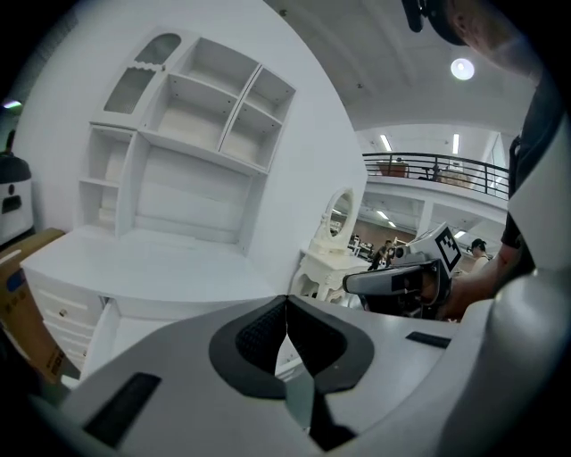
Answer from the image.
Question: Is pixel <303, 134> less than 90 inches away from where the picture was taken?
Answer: yes

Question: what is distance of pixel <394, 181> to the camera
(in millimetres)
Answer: 2988 millimetres

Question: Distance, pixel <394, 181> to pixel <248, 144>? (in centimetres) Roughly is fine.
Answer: 398 centimetres

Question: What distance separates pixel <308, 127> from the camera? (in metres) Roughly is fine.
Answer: 1.02 metres

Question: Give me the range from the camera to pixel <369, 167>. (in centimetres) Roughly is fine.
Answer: 392 centimetres

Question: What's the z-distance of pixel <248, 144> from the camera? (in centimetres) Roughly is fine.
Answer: 82 centimetres

